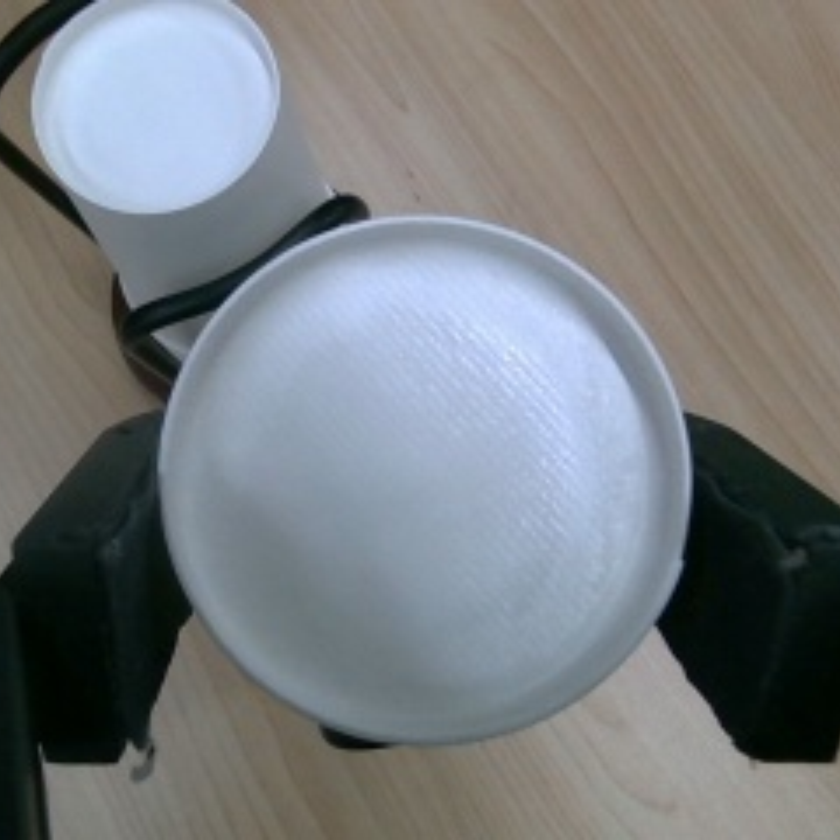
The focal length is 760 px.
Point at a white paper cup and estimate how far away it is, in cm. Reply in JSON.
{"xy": [176, 152], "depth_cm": 16.4}
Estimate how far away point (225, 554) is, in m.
0.08
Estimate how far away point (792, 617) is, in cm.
6.9
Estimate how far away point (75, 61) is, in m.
0.17
